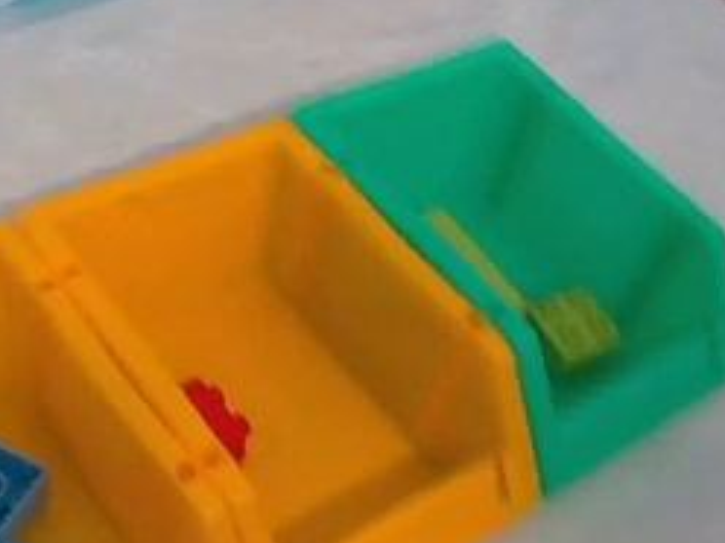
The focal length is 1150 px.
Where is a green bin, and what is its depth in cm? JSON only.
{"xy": [641, 389], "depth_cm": 45.7}
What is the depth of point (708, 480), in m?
0.49
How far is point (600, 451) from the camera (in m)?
0.45
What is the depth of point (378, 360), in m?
0.46
